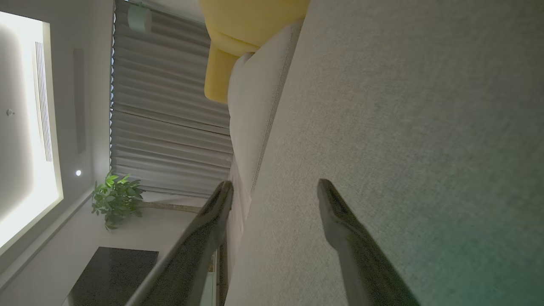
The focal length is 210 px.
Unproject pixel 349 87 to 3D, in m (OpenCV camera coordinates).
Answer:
(0.065, -0.070, 0.175)

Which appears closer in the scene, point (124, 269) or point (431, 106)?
point (431, 106)

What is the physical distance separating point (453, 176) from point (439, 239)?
0.101 ft

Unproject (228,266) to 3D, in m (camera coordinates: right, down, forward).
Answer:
(-0.534, 1.177, 2.545)

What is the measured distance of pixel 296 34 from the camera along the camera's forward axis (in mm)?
552

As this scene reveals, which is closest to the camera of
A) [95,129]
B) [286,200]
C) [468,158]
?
[468,158]

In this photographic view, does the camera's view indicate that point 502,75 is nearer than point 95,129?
Yes

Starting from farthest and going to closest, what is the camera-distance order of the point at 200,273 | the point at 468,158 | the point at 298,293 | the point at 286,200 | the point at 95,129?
1. the point at 95,129
2. the point at 286,200
3. the point at 298,293
4. the point at 468,158
5. the point at 200,273

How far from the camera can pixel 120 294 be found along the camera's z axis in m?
2.170

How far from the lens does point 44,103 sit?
2301 millimetres

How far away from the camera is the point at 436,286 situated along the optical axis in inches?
3.76

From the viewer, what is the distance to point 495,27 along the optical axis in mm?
87

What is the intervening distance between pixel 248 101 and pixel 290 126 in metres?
0.568

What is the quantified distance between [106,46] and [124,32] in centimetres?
33.5

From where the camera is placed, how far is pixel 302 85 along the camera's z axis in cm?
27.2

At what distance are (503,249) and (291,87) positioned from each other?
29.9 cm

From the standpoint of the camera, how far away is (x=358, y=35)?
178 mm

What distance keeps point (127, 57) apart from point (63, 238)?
8.771 feet

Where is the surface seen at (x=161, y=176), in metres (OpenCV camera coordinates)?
(-2.065, 0.112, 3.900)

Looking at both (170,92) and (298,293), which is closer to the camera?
(298,293)

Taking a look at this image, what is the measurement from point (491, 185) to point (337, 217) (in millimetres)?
66

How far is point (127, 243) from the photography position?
2.842 metres

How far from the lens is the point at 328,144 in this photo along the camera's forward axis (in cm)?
18.8
